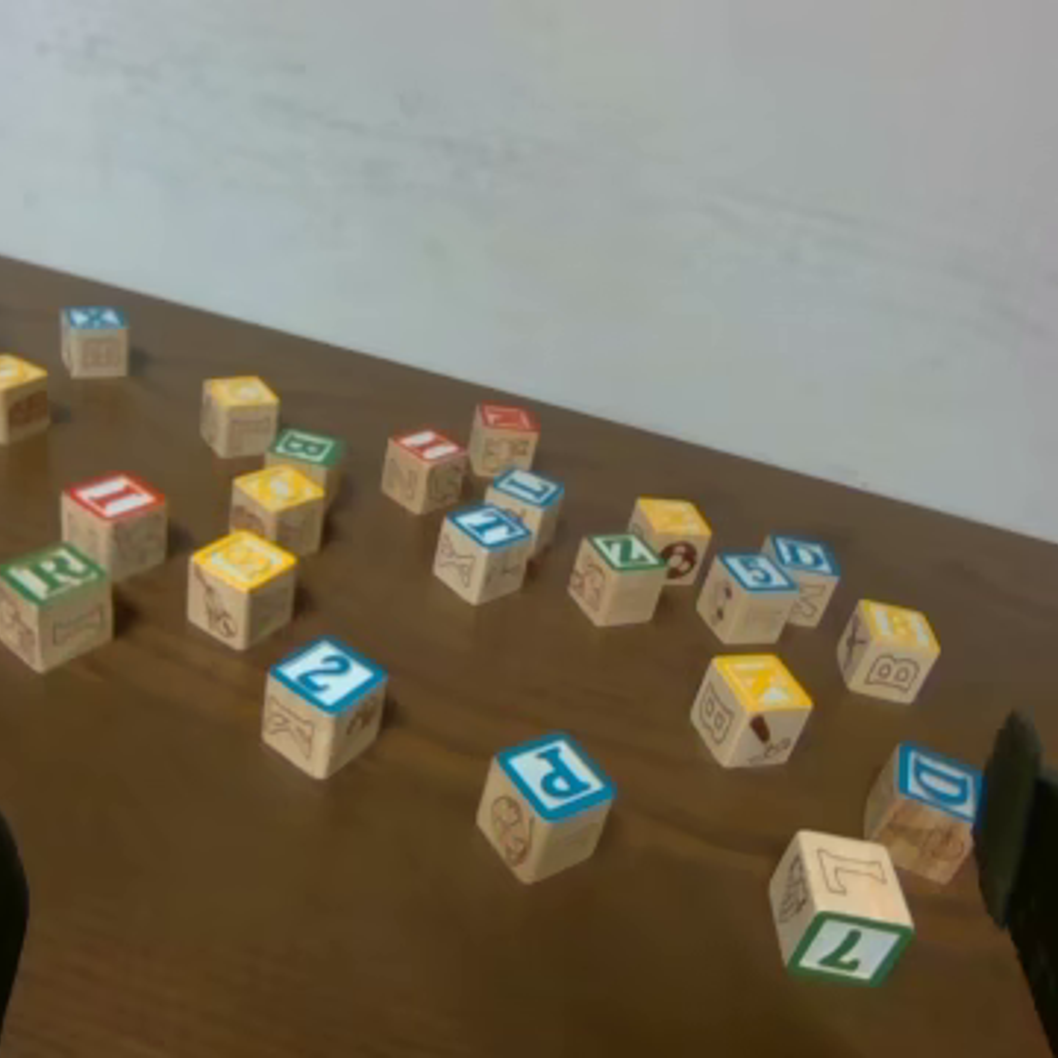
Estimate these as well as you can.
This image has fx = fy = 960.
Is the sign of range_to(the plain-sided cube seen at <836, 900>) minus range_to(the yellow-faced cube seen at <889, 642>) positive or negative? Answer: negative
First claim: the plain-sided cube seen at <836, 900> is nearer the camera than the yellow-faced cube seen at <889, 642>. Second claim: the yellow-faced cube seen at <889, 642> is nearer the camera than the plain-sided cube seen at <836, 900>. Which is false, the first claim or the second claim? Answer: the second claim
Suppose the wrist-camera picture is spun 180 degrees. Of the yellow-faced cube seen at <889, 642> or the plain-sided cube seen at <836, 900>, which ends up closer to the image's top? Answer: the plain-sided cube
